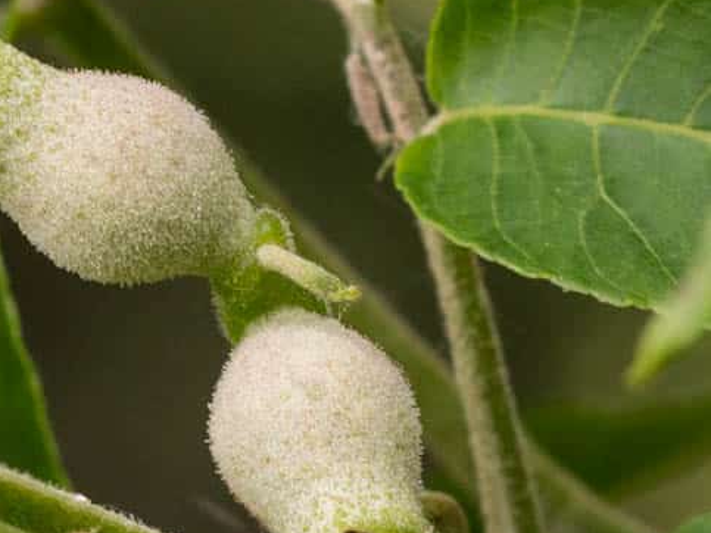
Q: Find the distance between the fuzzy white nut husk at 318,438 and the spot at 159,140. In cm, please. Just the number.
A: 1.7
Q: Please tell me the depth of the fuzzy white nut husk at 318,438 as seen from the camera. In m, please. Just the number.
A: 0.138
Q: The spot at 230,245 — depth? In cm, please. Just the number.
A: 14.6
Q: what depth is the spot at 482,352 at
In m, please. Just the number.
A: 0.154
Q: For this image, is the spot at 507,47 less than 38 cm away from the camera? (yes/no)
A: yes
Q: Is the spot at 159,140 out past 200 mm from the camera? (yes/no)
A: no
